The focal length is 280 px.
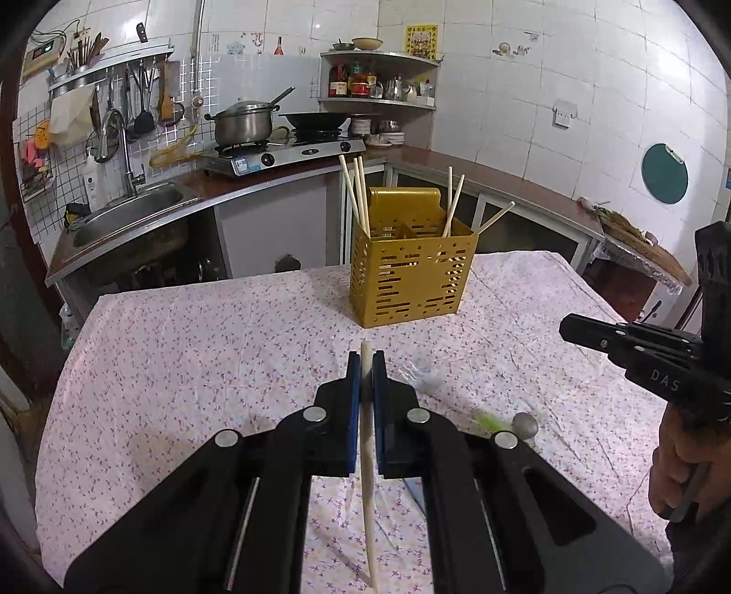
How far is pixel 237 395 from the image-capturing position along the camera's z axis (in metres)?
0.27

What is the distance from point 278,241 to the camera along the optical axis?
44.99 inches

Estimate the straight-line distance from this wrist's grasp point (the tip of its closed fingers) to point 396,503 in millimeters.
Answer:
170

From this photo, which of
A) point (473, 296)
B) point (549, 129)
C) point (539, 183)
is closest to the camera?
point (473, 296)

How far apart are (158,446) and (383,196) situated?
1.306 feet

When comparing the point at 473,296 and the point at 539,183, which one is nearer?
the point at 473,296

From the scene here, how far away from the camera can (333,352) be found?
0.33 m

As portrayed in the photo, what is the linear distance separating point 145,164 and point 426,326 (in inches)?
50.79

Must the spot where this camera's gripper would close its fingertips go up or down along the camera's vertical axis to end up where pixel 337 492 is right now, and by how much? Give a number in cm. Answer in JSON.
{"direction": "down", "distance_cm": 14.4}

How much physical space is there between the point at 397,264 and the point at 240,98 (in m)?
1.36

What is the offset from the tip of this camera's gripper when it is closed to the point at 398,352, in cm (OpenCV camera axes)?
(4.2, 4.0, 21.7)

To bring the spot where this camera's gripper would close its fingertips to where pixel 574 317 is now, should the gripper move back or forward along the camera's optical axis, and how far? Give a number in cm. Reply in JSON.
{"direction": "forward", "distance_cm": 2.9}

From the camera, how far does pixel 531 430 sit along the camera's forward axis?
0.25 meters

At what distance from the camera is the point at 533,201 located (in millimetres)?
1000

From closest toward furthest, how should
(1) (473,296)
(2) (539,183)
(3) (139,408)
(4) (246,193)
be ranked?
1. (3) (139,408)
2. (1) (473,296)
3. (4) (246,193)
4. (2) (539,183)

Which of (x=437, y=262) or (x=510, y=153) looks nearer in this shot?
(x=437, y=262)

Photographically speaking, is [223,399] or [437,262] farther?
[437,262]

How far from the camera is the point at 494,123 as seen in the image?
1.35 m

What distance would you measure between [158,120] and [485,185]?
1.46 m

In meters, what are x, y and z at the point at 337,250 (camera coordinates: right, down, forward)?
(-0.138, -0.208, 1.407)

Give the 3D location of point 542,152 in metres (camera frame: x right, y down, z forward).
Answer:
(1.019, -0.805, 1.245)

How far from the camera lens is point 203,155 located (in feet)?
3.24

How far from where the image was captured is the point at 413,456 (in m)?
0.07

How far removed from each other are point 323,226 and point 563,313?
1.13 m

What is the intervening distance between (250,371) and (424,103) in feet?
5.91

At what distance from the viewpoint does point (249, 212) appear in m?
0.94

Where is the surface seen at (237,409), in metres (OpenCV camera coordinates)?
(-0.135, 0.123, 0.257)
